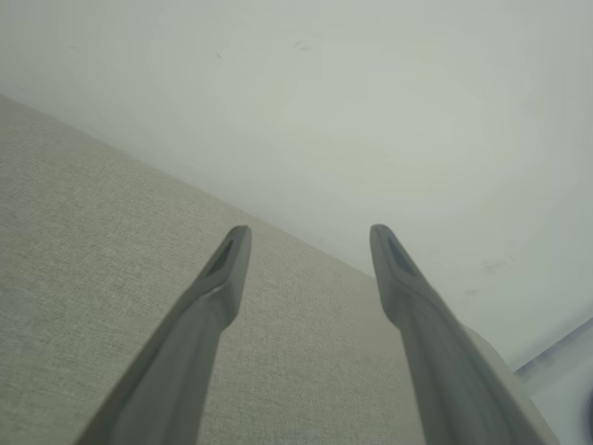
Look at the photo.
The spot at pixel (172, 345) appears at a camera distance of 2.6 inches.
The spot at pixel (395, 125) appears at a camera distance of 23.1 inches.
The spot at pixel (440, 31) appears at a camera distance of 19.9 inches.
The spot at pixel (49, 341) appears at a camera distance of 7.9 inches.
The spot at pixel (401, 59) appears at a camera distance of 20.8 inches.
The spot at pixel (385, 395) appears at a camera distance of 12.8 inches.
